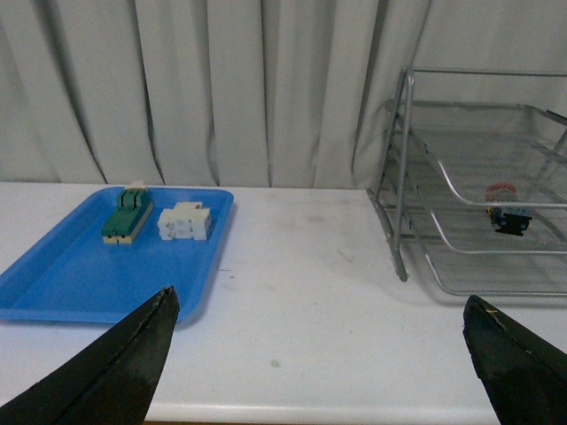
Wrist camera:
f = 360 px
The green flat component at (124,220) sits 58.2 cm from the camera.
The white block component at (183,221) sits 56.7 cm from the camera.
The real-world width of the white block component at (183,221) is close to 8.3 cm.
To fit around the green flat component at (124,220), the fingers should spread 5.4 cm.
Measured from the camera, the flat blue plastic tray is 49.5 cm away.
